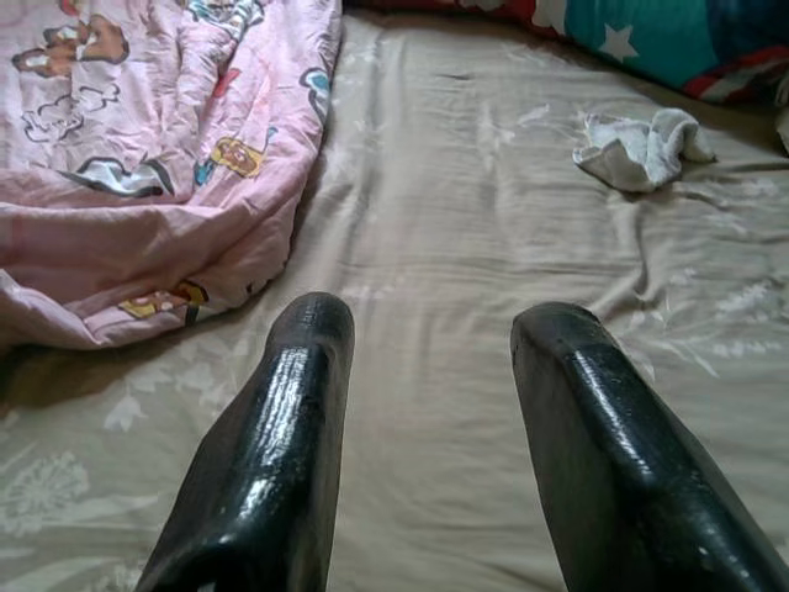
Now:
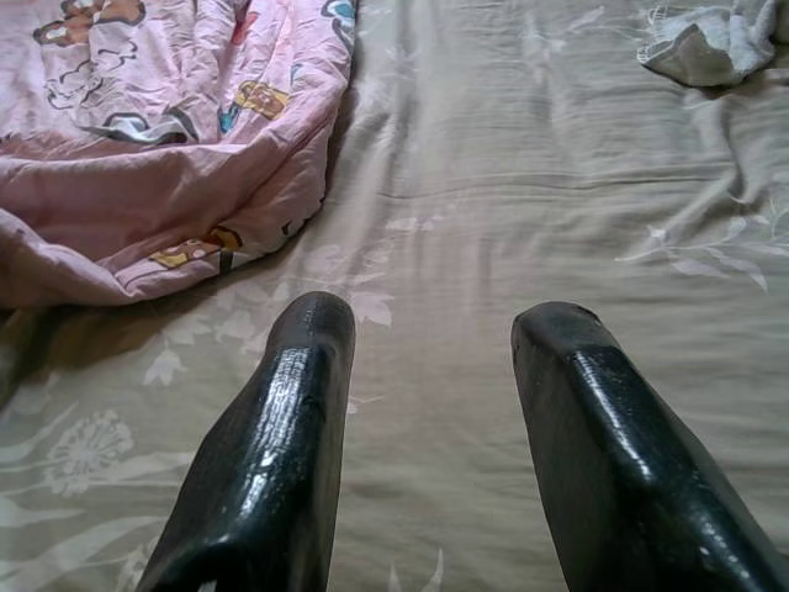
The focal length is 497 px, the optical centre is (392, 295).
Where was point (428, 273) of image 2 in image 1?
[375, 340]
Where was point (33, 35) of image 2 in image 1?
[12, 60]
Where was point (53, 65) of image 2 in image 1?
[32, 96]
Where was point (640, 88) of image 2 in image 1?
[572, 185]
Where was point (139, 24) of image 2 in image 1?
[122, 63]
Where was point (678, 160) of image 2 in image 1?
[597, 256]
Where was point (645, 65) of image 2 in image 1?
[578, 165]
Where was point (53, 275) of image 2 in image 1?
[25, 320]
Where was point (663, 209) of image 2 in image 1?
[580, 299]
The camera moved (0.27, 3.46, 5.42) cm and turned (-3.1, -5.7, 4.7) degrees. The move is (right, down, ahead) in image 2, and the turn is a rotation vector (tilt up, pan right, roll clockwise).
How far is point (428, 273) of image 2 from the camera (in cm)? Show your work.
Match in image 1: (375, 340)
Lens distortion: small
Corrected for the turn = (375, 340) rotated by (3.1, 5.7, -4.7) degrees = (427, 312)
Parallax in y = 312 - 273 = 39 px
Pixels from centre = 312 - 295 = 17 px
Depth = (focal length * move down - pixels from centre * move ahead) / parallax = (497 * 3.46 - 17 * 5.42) / 39 = (1719.62 - 92.14) / 39 = 1627.48 / 39 = 41.7 cm
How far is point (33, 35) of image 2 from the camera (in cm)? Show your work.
Match in image 1: (12, 60)
Lens distortion: small
Corrected for the turn = (12, 60) rotated by (3.1, 5.7, -4.7) degrees = (59, 73)
Parallax in y = 73 - 35 = 38 px
Pixels from centre = 73 - 295 = -222 px
Depth = (focal length * move down - pixels from centre * move ahead) / parallax = (497 * 3.46 - (-222) * 5.42) / 38 = (1719.62 - (-1203.24)) / 38 = 2922.86 / 38 = 76.9 cm
